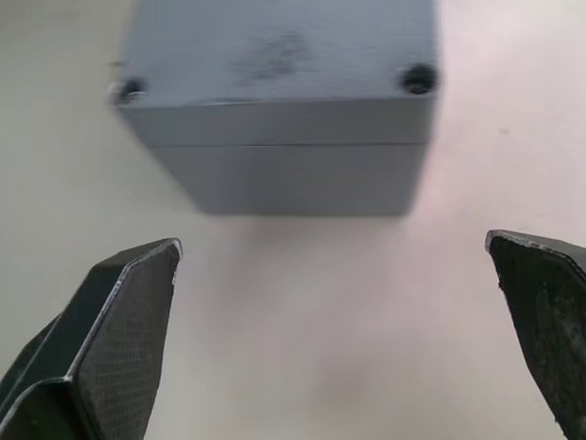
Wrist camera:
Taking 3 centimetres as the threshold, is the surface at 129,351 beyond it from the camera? yes
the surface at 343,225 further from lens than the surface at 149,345 yes
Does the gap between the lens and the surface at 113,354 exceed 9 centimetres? no
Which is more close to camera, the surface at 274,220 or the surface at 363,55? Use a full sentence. Between the surface at 274,220 and the surface at 363,55, the one closer to the camera is the surface at 363,55.
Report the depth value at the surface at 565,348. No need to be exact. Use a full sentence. In this image, the depth of the surface at 565,348 is roughly 7 centimetres.
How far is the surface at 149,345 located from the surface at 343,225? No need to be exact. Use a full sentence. The direct distance between the surface at 149,345 and the surface at 343,225 works out to 8 centimetres.
